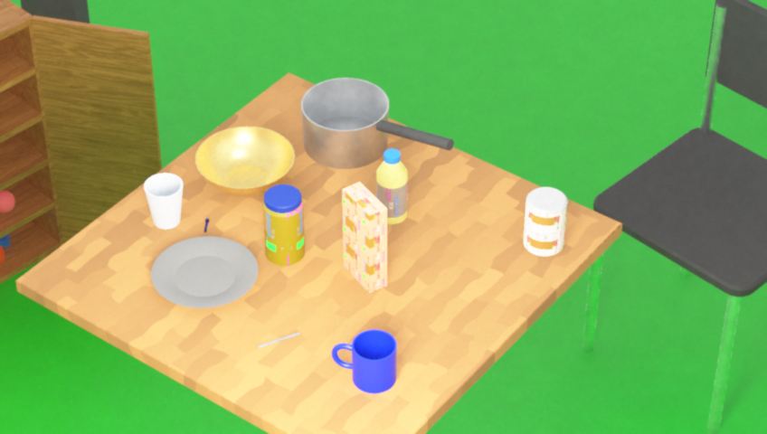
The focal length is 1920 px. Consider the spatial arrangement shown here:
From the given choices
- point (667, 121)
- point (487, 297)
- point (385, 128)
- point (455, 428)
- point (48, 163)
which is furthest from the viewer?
point (667, 121)

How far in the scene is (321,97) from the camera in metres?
3.782

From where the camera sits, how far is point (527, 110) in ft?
17.676

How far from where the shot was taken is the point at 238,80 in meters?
5.493

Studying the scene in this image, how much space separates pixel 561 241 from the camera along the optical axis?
138.14 inches

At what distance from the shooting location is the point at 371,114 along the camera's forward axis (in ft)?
12.485

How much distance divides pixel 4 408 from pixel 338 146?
1302 millimetres

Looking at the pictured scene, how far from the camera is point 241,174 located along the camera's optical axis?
3.692 meters

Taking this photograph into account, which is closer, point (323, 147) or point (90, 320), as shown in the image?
point (90, 320)

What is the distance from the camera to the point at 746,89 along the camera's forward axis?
4.410 metres

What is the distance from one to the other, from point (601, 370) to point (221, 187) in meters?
1.380

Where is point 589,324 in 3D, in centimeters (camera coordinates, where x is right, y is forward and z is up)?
(49.2, 459.8, -25.6)

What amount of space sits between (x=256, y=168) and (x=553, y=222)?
610 millimetres

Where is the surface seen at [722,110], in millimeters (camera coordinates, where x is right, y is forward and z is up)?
(949, 5388, 298)

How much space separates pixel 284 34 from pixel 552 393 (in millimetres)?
1622

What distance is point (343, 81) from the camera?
148.71 inches
